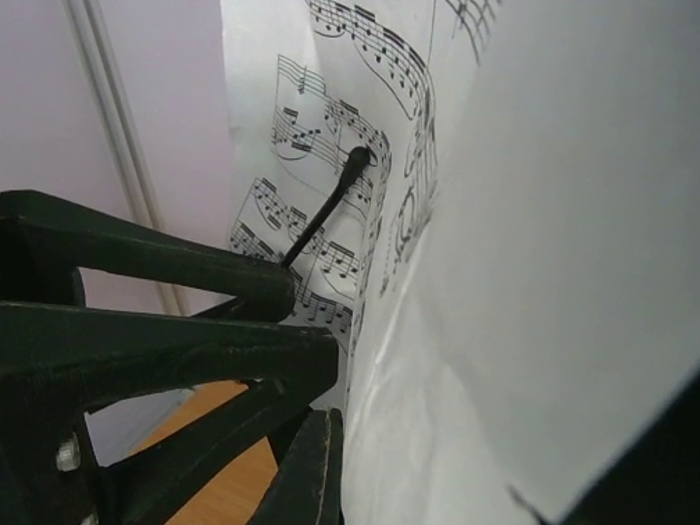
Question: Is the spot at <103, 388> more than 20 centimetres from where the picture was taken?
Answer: nope

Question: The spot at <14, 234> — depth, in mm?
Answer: The depth is 133 millimetres.

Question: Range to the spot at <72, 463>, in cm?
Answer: 10.2 centimetres, roughly.

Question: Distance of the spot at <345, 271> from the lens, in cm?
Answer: 16.2 centimetres from the camera.

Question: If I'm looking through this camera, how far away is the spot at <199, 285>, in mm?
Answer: 155 millimetres.

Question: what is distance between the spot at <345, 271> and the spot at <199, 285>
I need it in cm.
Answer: 4.2 centimetres

